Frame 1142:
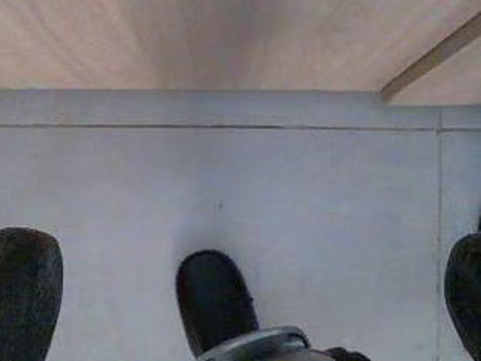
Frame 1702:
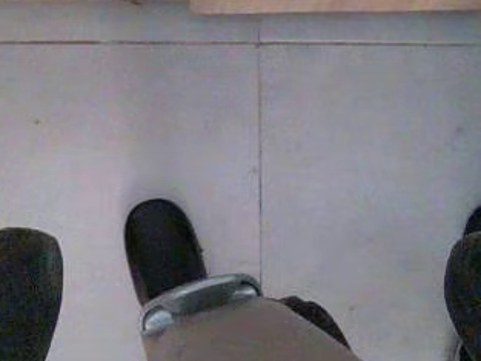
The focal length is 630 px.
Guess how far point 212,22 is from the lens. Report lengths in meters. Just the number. 0.648
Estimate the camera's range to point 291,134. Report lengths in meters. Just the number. 0.656
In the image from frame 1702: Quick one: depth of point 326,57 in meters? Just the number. 0.661
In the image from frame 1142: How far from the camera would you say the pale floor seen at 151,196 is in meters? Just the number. 0.626
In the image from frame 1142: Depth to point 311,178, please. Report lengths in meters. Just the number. 0.634
